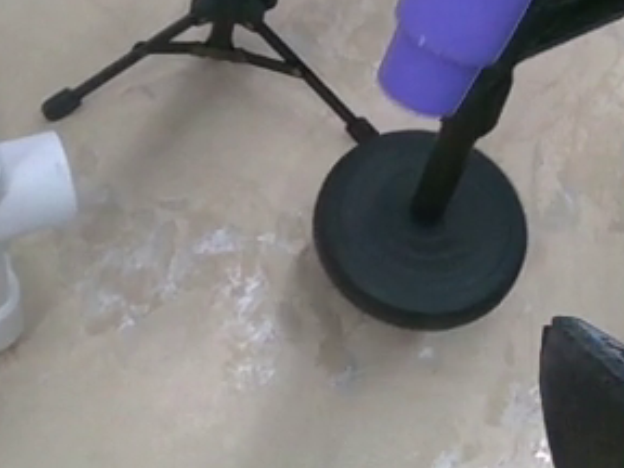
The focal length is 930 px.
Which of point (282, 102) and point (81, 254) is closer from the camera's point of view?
point (81, 254)

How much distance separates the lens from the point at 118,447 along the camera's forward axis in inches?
18.39

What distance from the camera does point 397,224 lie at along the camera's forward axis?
46.8cm

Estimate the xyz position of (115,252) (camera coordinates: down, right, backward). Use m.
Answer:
(0.010, -0.108, -0.514)

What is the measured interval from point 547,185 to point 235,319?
0.222 meters

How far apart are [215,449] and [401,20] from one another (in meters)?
0.293

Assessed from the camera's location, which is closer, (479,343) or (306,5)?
(479,343)

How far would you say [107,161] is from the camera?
0.538 meters

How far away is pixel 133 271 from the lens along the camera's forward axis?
511 mm

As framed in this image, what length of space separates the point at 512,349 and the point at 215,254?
0.177 m

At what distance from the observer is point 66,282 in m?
0.500

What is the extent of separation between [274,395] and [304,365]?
0.024 meters

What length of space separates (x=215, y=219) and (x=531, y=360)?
19.7cm

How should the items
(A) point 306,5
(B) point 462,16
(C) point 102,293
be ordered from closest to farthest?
(B) point 462,16 → (C) point 102,293 → (A) point 306,5

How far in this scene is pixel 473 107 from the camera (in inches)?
14.92

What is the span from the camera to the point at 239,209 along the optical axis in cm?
54.1

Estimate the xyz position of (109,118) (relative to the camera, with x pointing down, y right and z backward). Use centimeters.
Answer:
(-6.9, -12.1, -55.2)

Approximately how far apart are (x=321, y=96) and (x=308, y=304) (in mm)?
128

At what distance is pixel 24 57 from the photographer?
1.835 ft

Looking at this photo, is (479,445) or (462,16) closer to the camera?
(462,16)

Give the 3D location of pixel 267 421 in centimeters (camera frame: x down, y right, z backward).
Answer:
(9.6, -2.3, -48.8)

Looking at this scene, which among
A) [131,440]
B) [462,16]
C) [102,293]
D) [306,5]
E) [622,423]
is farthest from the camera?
[306,5]

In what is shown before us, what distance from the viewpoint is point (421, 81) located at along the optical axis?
25.1 cm
